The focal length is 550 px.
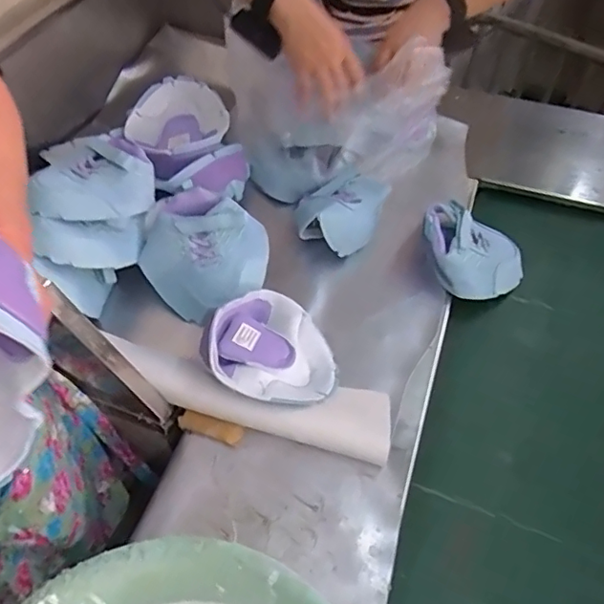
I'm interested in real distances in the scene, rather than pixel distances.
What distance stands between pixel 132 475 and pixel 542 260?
2.059ft

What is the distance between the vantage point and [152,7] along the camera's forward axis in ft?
3.141

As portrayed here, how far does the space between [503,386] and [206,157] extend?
48.7 cm

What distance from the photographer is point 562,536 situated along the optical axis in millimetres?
567

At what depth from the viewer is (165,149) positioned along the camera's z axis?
2.481ft

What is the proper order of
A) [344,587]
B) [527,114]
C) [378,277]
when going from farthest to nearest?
1. [527,114]
2. [378,277]
3. [344,587]

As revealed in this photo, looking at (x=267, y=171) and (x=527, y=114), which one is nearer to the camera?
(x=267, y=171)

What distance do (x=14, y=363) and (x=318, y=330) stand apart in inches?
15.67

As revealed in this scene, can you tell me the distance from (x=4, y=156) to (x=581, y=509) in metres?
0.613

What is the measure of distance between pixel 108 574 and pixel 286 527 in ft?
0.603

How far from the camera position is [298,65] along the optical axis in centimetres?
70.6

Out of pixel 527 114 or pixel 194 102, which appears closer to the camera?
pixel 194 102

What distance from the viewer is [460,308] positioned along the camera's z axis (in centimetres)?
72.0

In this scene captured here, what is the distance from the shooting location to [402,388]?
636 mm

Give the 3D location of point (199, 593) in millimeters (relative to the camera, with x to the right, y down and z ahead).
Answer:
(-85, 241, 456)

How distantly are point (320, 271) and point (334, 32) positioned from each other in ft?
0.966

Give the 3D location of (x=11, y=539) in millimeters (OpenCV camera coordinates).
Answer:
(-242, 198, 461)

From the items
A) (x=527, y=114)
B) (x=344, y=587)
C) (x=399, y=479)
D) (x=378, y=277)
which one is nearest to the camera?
(x=344, y=587)

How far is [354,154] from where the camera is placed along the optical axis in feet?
2.568

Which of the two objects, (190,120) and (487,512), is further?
(190,120)

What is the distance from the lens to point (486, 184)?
2.818 ft

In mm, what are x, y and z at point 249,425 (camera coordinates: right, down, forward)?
(-55, 131, 584)

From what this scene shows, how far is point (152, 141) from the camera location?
78.2 centimetres
